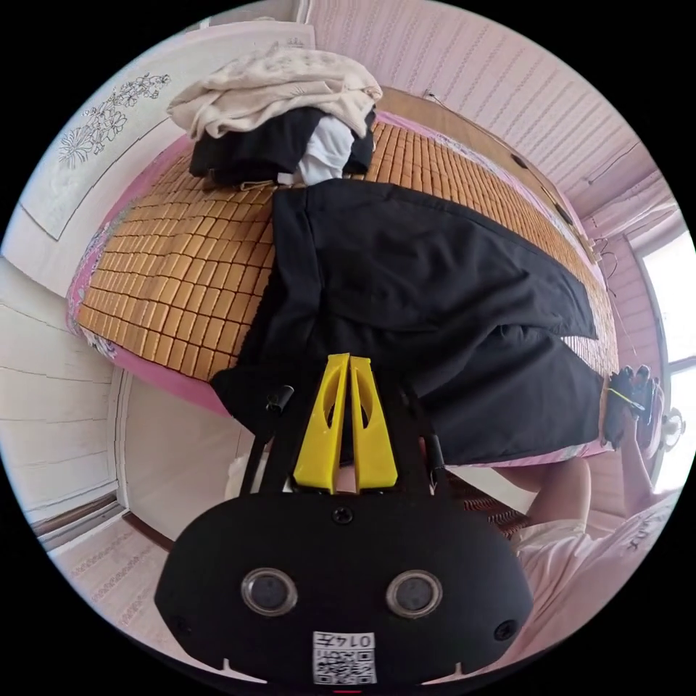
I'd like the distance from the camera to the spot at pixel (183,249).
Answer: 20.3cm
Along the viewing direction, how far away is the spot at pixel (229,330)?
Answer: 20.6cm
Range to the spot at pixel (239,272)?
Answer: 21.8cm
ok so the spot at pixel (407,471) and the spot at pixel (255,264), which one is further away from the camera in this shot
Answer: The spot at pixel (255,264)
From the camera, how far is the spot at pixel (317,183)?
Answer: 21.0cm
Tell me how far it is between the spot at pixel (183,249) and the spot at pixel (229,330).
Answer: 15.5cm
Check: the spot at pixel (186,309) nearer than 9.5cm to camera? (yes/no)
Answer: No
